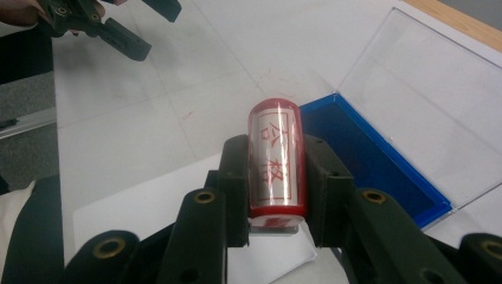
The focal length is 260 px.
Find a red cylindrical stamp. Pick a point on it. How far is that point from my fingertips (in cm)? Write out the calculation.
Where the fingertips would meet: at (270, 156), depth ≈ 11.2 cm
Red cylindrical stamp: at (277, 194), depth ≈ 8.2 cm
Forward = object depth − fingertip depth = 8.2 − 11.2 = -3.0 cm
Right of the fingertips ≈ 0.0 cm
Down from the fingertips ≈ 1.0 cm
Total distance = √(forward² + right² + down²) = √((-3.0)² + 0.0² + 1.0²) = 3.2 cm
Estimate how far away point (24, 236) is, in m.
0.23
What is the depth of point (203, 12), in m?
0.37
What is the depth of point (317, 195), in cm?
7.8
